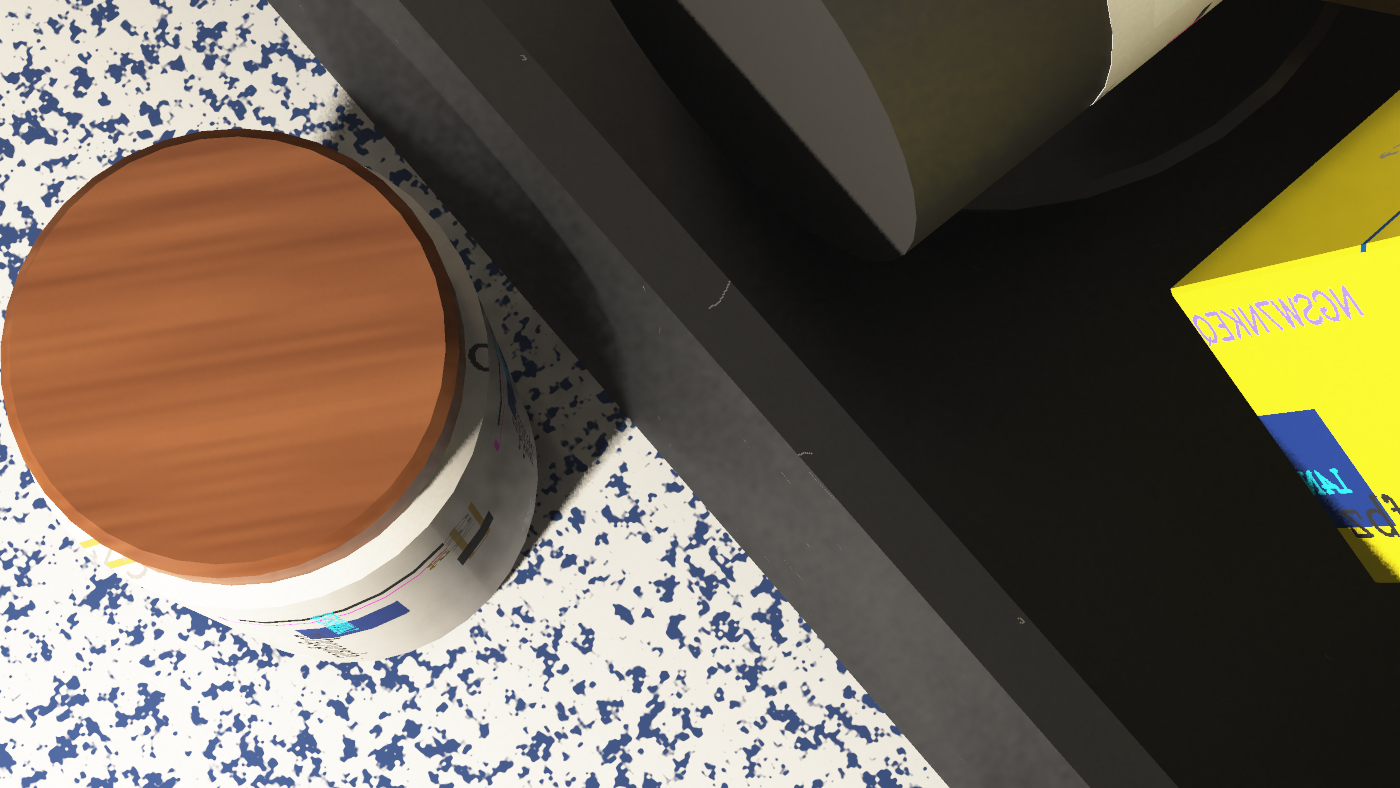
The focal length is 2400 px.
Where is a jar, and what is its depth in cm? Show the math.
Location: (270, 396)
Edge pixels: (177, 602), (382, 176)
Size in pixels = sqrt((382 - 177)^2 + (602 - 176)^2) = 473 px
True size ≈ 7.8 cm
Distance = focal length * true size / size in pixels = 2400 * 7.8 / 473 = 39.6 cm
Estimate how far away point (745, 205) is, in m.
0.534
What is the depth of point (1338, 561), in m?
0.519
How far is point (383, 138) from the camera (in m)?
0.540
